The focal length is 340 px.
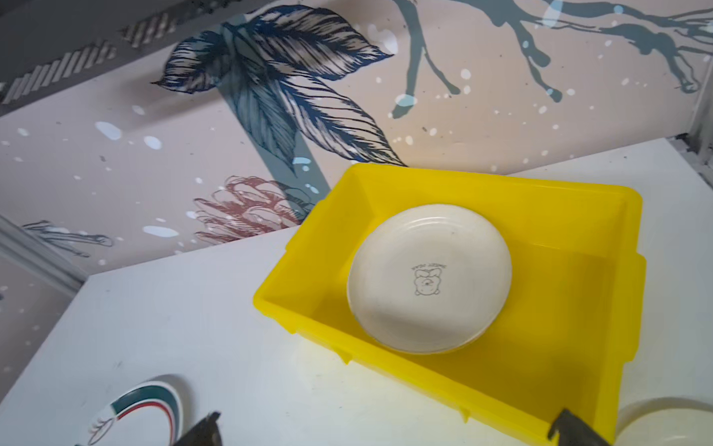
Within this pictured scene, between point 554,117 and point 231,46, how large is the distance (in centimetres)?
45.8

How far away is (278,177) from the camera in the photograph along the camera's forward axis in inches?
23.65

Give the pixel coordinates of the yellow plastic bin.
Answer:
(430,391)

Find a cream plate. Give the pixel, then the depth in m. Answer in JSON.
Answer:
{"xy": [428, 278], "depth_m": 0.410}

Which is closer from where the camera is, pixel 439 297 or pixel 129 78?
pixel 439 297

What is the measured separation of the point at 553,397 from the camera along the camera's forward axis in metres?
0.299

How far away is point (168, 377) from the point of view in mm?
515

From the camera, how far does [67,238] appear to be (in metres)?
0.744

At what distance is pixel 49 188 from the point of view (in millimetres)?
660

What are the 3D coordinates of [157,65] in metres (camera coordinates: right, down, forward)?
(-0.266, -0.199, 0.499)

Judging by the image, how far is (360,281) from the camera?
42.9 cm

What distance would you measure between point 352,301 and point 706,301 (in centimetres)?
37.1

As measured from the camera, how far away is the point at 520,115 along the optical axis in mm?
477

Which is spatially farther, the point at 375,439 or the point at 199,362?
the point at 199,362

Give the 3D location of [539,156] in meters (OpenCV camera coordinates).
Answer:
(0.294, -0.098, 0.514)

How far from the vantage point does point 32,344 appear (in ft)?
2.397

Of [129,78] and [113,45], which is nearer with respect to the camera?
[113,45]

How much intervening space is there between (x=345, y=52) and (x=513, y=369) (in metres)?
0.414

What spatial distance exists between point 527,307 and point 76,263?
0.906m
